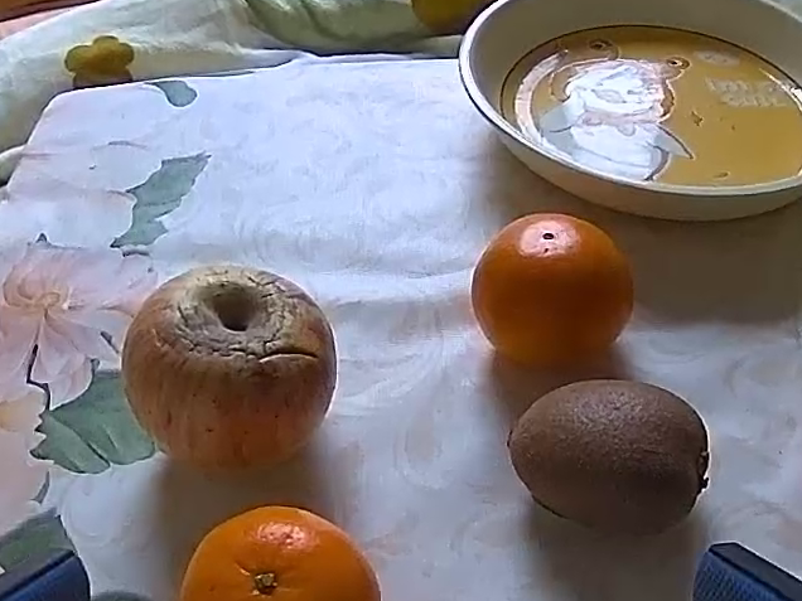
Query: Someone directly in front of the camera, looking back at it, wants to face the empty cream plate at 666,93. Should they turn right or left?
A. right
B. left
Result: B
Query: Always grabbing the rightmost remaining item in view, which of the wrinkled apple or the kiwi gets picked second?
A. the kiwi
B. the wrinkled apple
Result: B
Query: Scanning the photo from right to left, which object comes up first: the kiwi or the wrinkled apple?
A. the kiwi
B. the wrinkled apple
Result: A
